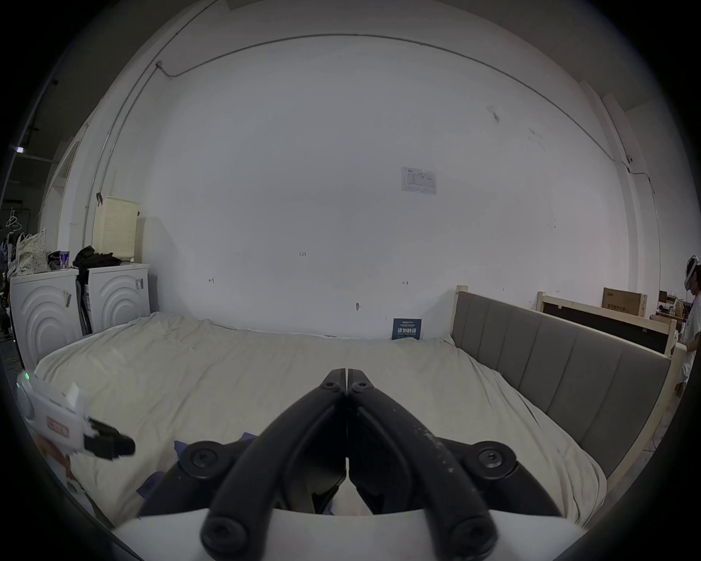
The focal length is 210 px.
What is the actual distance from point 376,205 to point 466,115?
3.653ft

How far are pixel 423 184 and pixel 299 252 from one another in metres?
0.869

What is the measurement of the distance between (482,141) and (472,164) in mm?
274

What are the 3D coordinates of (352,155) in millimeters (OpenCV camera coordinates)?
(9, -775, 1135)

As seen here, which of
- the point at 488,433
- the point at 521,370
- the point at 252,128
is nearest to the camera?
the point at 488,433

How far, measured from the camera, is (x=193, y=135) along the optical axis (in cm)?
109.7

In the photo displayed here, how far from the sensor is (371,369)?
0.775 metres

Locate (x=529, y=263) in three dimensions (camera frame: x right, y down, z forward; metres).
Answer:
(1.354, -0.133, 1.184)

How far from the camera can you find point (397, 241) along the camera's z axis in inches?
46.50

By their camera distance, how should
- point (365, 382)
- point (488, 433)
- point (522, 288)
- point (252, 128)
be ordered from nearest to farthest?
point (365, 382)
point (488, 433)
point (252, 128)
point (522, 288)

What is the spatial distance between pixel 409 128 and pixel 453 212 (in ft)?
2.124

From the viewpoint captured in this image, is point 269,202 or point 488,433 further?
point 269,202

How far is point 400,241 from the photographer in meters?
1.181

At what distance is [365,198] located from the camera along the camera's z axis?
3.805 feet

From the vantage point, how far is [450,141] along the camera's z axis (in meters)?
1.119

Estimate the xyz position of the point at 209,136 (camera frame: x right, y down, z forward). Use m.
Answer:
(-1.101, -1.126, 1.102)

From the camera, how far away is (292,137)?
1119 mm

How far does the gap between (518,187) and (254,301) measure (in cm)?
206.5

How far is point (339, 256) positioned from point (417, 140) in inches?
37.05

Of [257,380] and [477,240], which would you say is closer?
[257,380]

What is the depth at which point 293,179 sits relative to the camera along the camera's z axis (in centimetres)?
114.7

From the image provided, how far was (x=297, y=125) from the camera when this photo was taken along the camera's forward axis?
111.0 centimetres

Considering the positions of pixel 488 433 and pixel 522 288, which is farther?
pixel 522 288
